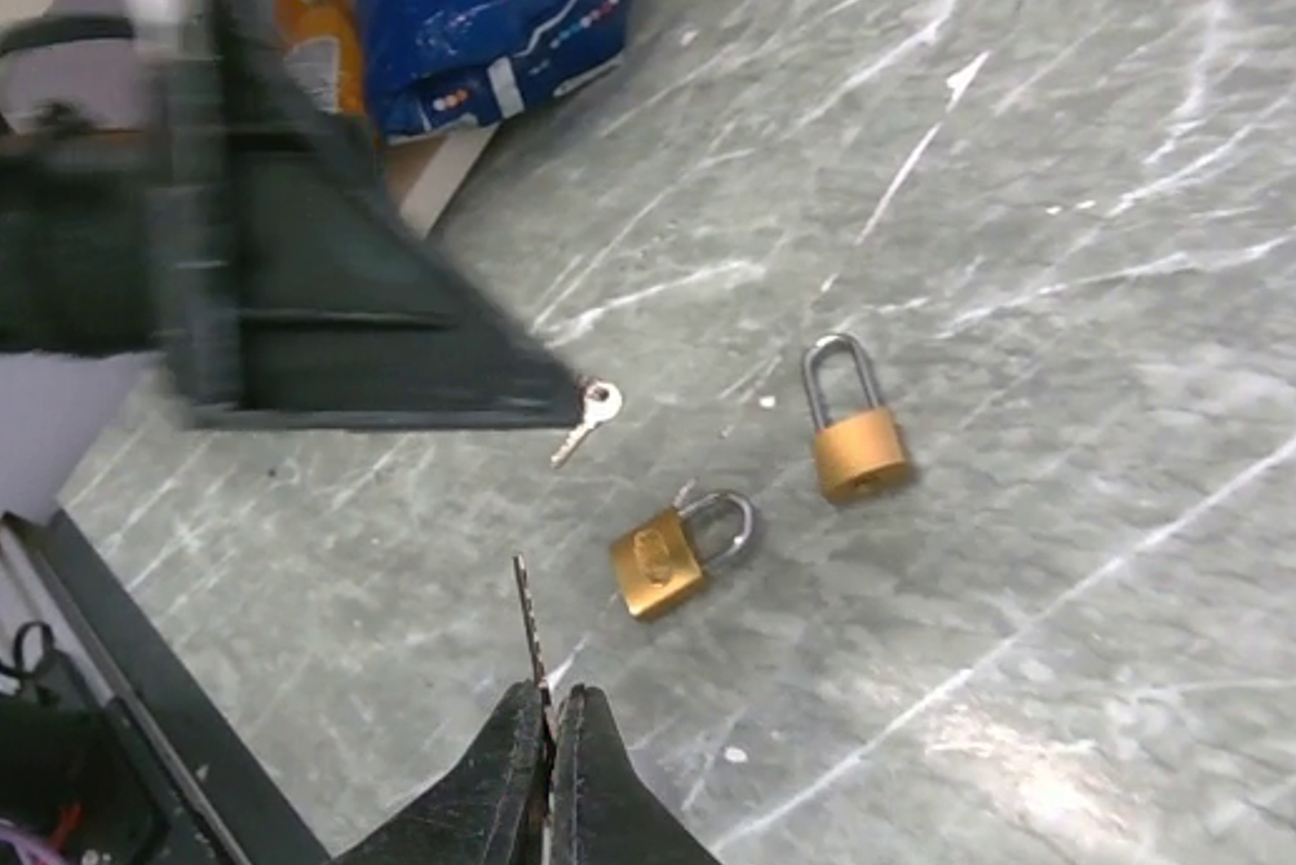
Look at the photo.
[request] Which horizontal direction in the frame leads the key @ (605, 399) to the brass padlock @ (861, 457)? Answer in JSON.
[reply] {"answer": "right"}
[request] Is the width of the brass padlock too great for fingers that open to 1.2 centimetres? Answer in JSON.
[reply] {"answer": true}
